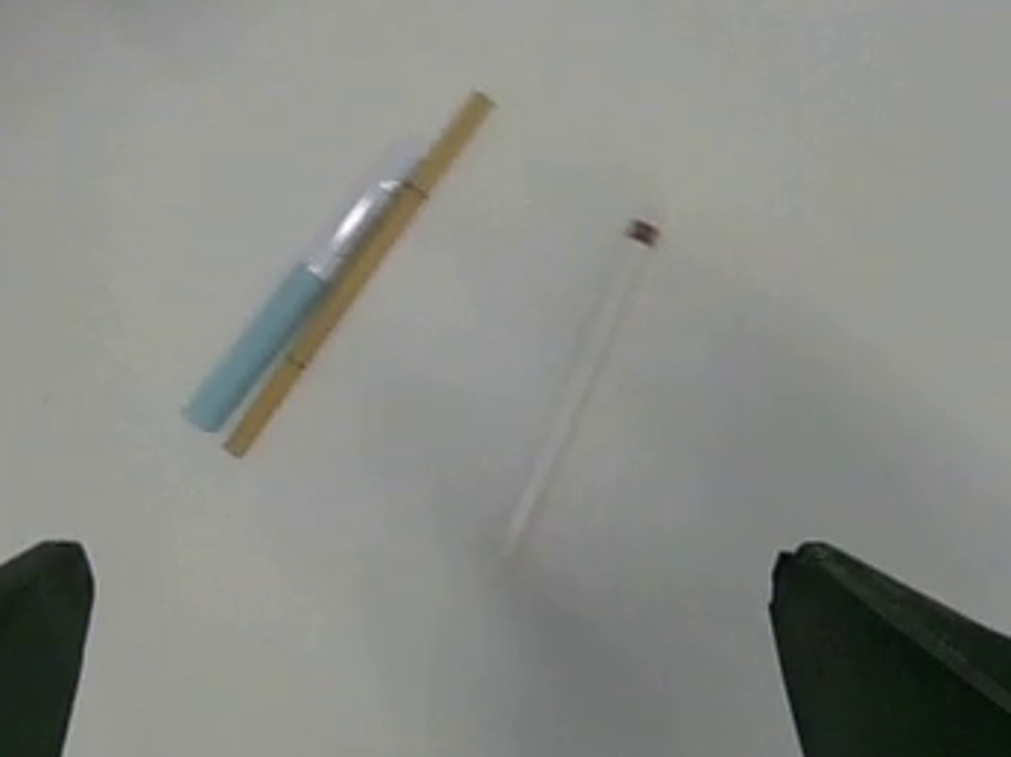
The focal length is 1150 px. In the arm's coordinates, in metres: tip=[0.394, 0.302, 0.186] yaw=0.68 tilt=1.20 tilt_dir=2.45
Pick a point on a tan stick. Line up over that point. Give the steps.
Tan stick: pixel (430, 170)
Going straight down, the gripper lands at: (749, 661)
Offset right in the image ≈ -0.095 m
Offset up in the image ≈ 0.169 m
Image right, in the arm's axes = (cos(yaw), sin(yaw)) = (cos(0.68), sin(0.68)) = (0.778, 0.629)
Image up, in the arm's axes = (-sin(yaw), cos(yaw)) = (-0.629, 0.778)
Move = offset right * image right + offset up * image up = -0.095 * (0.778, 0.629) + 0.169 * (-0.629, 0.778) = (-0.180, 0.072) m
New position = tip + move = (0.394, 0.302) + (-0.180, 0.072) = (0.214, 0.374) m
Length of the move = sqrt((-0.180)^2 + 0.072^2) = 0.194 m
Lined up to begin with (within 0.02 m)? 0.194 >= 0.02, so no
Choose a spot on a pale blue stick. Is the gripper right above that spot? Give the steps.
Pale blue stick: pixel (267, 320)
Going straight down, the gripper lands at: (749, 661)
Offset right in the image ≈ -0.158 m
Offset up in the image ≈ 0.124 m
Image right, in the arm's axes = (cos(yaw), sin(yaw)) = (cos(0.68), sin(0.68)) = (0.778, 0.629)
Image up, in the arm's axes = (-sin(yaw), cos(yaw)) = (-0.629, 0.778)
Move = offset right * image right + offset up * image up = -0.158 * (0.778, 0.629) + 0.124 * (-0.629, 0.778) = (-0.201, -0.003) m
New position = tip + move = (0.394, 0.302) + (-0.201, -0.003) = (0.193, 0.299) m
Length of the move = sqrt((-0.201)^2 + (-0.003)^2) = 0.201 m
Lined up (within 0.02 m)? 0.201 >= 0.02, so no
